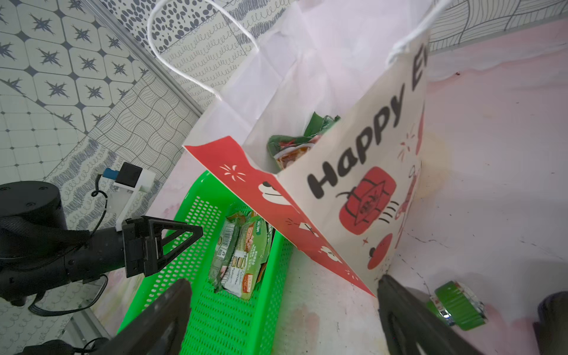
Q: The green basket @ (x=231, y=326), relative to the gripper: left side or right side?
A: Left
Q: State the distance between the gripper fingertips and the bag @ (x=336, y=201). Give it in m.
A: ~0.048 meters
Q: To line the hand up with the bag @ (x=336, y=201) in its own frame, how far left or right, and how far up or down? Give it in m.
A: Right: 0.028 meters, up: 0.029 meters
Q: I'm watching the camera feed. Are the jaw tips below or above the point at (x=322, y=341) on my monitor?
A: Above
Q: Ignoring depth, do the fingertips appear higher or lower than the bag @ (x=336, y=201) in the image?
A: Lower
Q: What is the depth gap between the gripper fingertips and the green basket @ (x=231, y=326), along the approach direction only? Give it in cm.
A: ~12.7 centimeters
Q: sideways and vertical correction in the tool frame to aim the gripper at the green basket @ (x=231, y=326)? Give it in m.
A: Left: 0.085 meters, down: 0.273 meters
